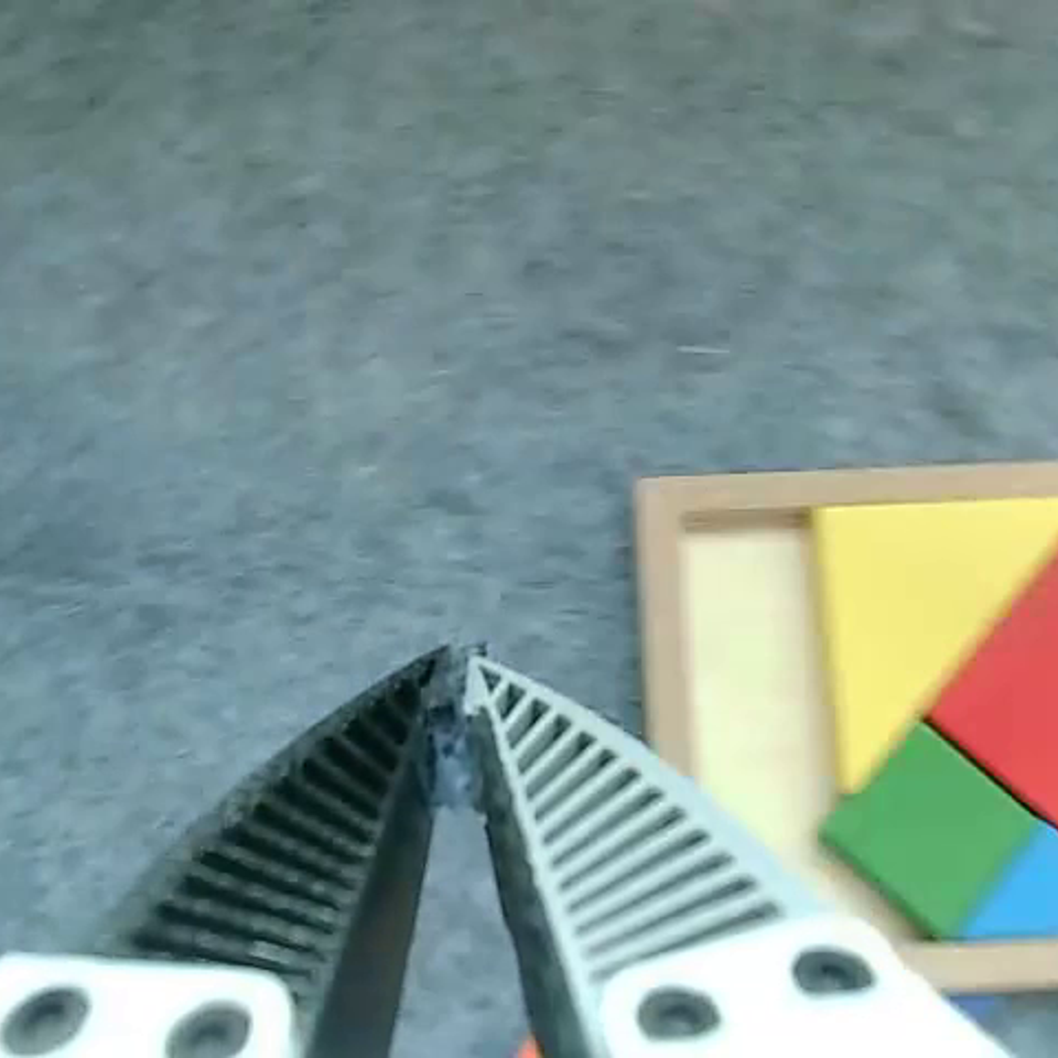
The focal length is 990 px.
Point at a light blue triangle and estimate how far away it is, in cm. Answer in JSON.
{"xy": [1054, 891], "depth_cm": 22.1}
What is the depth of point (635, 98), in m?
0.29
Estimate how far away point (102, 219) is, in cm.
27.7
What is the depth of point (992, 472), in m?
0.25
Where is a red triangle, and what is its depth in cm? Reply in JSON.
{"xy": [1034, 706], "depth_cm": 23.2}
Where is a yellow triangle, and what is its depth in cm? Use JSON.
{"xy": [918, 578], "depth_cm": 23.9}
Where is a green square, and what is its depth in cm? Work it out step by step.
Pixel: (931, 832)
Edges: (879, 888), (980, 771)
Size in pixels = sqrt((980 - 879)^2 + (888 - 771)^2) = 155 px
Physical size ≈ 3.5 cm
Distance from the camera = focal length * physical size / size in pixels = 990 * 3.5 / 155 = 22.4 cm
